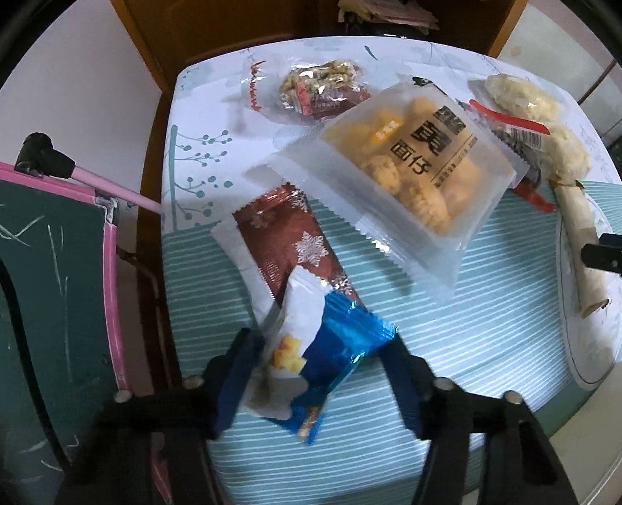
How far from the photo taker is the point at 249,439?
106 millimetres

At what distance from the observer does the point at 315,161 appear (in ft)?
0.37

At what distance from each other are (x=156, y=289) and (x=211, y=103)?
0.81 metres

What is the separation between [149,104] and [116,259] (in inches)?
41.63

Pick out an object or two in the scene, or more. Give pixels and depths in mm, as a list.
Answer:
- maroon snowflake wrapper (288, 246): 117 mm
- desk (461, 353): 116 mm
- blue-and-white snack packet (317, 361): 92 mm

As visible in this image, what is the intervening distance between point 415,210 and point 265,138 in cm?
10.6

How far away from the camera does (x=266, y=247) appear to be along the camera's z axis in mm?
116

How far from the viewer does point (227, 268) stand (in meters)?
0.13

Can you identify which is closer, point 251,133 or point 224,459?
point 224,459

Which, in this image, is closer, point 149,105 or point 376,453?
point 376,453

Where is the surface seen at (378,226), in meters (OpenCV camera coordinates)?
(0.030, -0.012, 0.108)

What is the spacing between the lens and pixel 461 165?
3.96 inches

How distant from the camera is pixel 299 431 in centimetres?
9.2

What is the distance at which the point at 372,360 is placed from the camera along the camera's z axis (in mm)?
118

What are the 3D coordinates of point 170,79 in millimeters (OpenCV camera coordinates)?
(-734, -930, 944)

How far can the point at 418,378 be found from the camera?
74 millimetres

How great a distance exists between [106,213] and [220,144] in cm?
27.2
